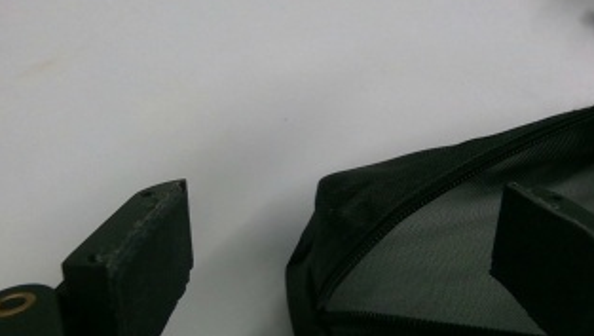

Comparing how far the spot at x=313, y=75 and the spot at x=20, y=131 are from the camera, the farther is the spot at x=313, y=75.
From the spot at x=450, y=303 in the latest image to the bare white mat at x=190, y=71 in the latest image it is 15.2 cm.
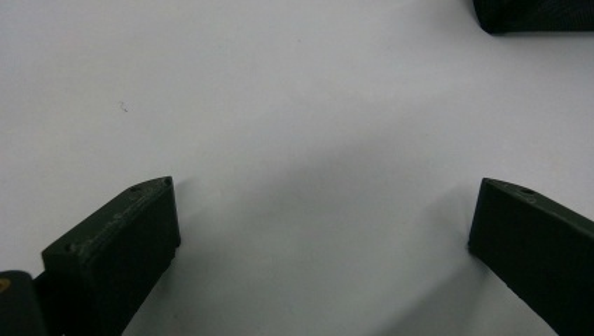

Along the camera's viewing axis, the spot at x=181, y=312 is 9.2 cm out.
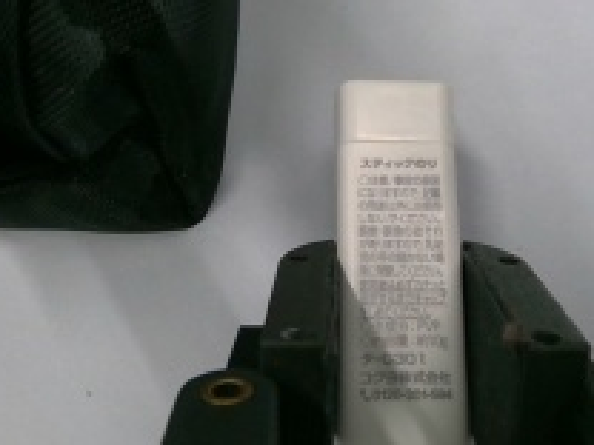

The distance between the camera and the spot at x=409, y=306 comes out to 8.2 cm.
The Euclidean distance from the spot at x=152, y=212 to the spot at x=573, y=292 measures 7.9 cm.
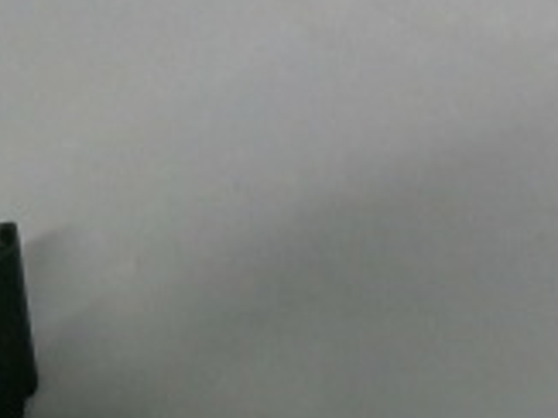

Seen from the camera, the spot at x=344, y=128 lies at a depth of 11.6 cm.
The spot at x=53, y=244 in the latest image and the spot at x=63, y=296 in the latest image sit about 0.8 cm from each other.
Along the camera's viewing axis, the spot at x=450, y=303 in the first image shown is 16.2 cm out.
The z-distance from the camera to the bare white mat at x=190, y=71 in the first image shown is 19.4 cm.
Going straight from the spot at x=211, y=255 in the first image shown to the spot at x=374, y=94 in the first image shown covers 11.3 cm.
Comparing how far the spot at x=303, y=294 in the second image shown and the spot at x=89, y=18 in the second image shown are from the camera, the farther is the spot at x=89, y=18 in the second image shown.
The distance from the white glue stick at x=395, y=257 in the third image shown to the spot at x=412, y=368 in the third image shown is 1.5 cm.
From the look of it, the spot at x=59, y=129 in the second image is 11.9 cm from the camera.
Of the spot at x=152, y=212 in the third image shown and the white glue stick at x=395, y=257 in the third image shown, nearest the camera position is the white glue stick at x=395, y=257 in the third image shown.
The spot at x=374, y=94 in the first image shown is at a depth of 20.7 cm.
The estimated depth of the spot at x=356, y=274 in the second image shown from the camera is 9.6 cm.
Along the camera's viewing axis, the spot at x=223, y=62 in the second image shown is 13.3 cm out.
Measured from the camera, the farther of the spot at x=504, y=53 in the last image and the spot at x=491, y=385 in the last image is the spot at x=504, y=53 in the last image.
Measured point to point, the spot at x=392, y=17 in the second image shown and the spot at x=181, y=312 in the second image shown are 15.1 cm apart.
